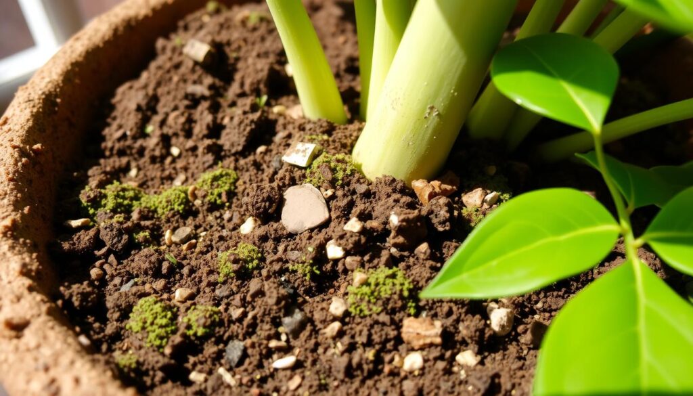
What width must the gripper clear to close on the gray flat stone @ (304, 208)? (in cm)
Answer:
1.7 centimetres
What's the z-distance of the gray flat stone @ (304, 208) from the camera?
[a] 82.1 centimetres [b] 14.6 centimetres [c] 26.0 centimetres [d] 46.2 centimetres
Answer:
c
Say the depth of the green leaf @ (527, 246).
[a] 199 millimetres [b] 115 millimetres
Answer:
a
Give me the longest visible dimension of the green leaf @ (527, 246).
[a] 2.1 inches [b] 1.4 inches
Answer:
a
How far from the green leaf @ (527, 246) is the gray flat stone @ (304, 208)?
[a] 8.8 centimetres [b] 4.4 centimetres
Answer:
a
